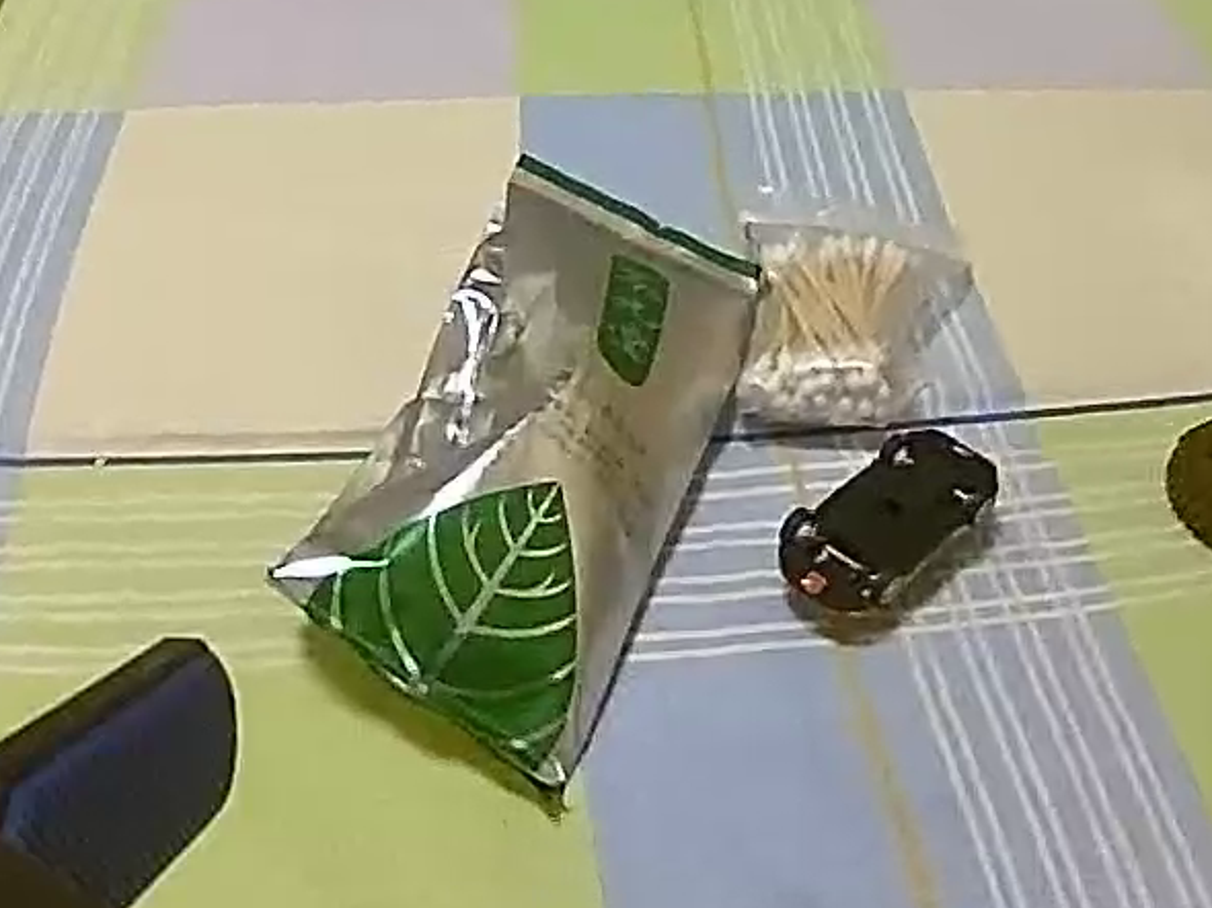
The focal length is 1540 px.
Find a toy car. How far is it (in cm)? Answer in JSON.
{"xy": [888, 520], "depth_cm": 39.0}
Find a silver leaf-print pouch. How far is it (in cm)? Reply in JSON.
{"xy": [535, 500], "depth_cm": 35.9}
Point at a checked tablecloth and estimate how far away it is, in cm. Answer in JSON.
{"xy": [124, 212], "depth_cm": 48.2}
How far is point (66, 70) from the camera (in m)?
0.542
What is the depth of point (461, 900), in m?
0.313
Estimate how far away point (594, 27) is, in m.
0.599
